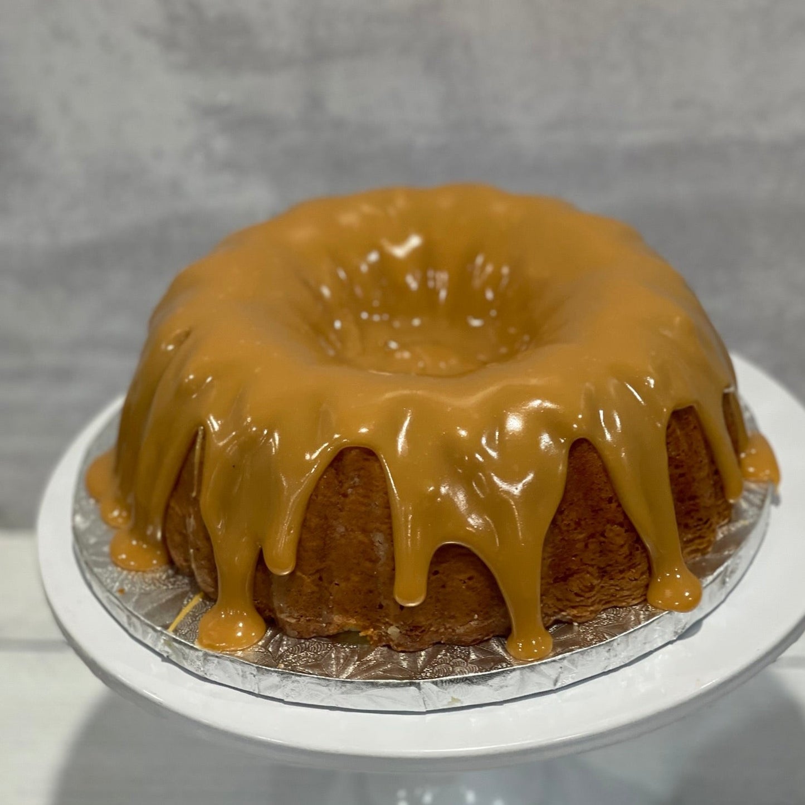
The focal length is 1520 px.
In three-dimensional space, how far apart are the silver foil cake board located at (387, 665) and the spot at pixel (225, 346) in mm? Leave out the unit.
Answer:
139
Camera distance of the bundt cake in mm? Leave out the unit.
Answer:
560
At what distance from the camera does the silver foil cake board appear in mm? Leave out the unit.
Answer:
569
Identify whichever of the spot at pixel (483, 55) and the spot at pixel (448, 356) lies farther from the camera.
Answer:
spot at pixel (483, 55)
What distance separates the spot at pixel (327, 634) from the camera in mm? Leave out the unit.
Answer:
587
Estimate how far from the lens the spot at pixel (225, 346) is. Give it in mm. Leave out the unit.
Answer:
599
